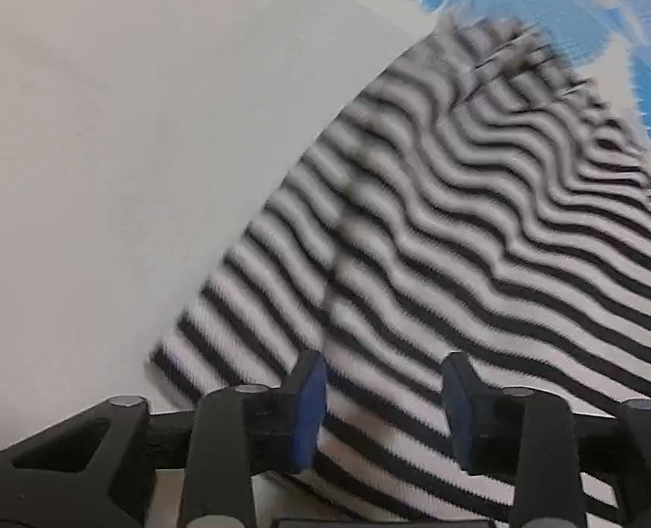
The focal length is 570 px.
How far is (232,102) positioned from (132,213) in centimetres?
7.9

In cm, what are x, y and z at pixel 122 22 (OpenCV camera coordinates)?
(-11.1, -12.5, 27.1)

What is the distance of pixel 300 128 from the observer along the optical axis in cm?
28.9

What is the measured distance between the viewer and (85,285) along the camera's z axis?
8.95 inches

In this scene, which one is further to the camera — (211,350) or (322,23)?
(322,23)

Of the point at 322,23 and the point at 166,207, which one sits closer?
the point at 166,207

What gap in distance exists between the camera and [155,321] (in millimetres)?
234

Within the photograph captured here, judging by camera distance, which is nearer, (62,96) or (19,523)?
(19,523)

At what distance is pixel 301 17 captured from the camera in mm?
314

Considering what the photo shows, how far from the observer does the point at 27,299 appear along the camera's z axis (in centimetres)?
21.6

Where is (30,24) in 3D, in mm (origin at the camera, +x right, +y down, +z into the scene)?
(-157, -120, 251)

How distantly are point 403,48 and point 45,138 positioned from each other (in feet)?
0.71

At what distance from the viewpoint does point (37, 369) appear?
0.21 m

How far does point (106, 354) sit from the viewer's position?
22.2 centimetres

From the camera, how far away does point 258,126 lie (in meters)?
0.28

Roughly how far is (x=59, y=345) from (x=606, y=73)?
1.445 feet

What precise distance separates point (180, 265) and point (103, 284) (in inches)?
1.40
